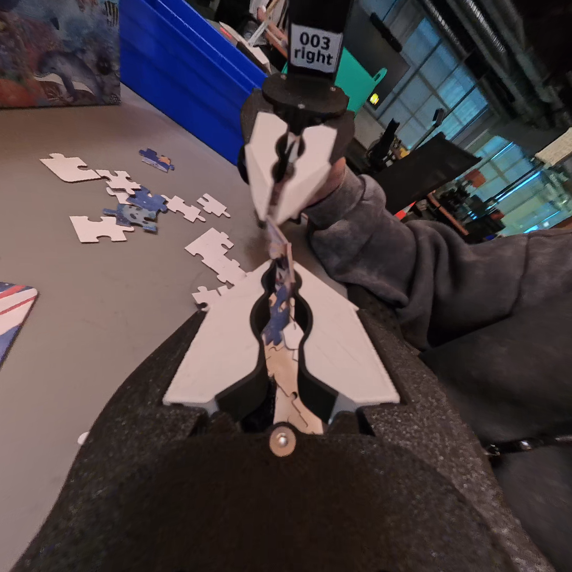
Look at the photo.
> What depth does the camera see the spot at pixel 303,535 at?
About 4.0 centimeters
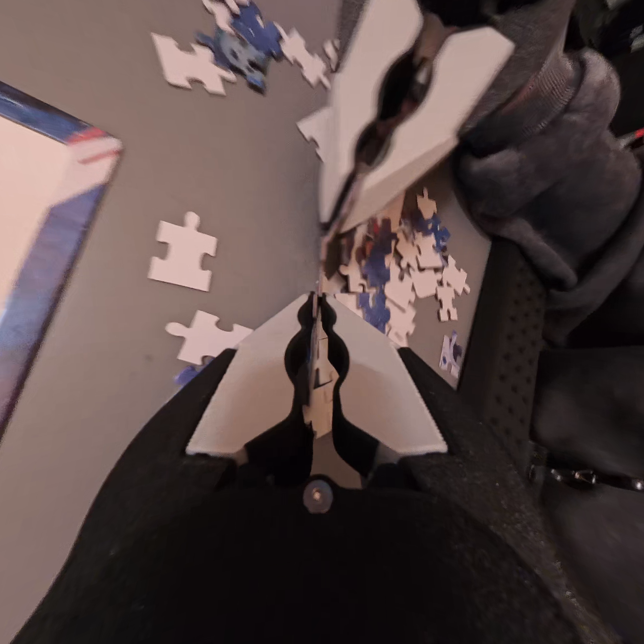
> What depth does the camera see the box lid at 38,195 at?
About 11.7 centimeters
